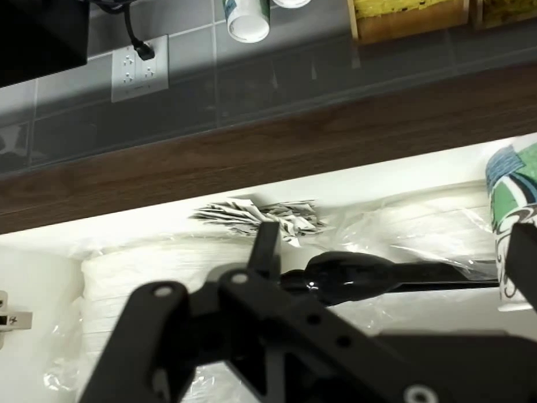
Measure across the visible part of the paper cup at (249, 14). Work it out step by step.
True size ≈ 6.1 cm
Endpoints: (225, 14), (269, 14)
Size in the image = 269 - 225 = 44 px
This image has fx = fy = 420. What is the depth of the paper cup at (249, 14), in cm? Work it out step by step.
Depth = focal length * true size / size in the image = 420 * 6.1 / 44 = 58.2 cm
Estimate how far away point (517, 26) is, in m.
0.65
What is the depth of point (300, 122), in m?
0.34
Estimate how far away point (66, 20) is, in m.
0.63
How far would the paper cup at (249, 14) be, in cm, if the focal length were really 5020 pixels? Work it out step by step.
Depth = focal length * true size / size in the image = 5020 * 6.1 / 44 = 696.0 cm
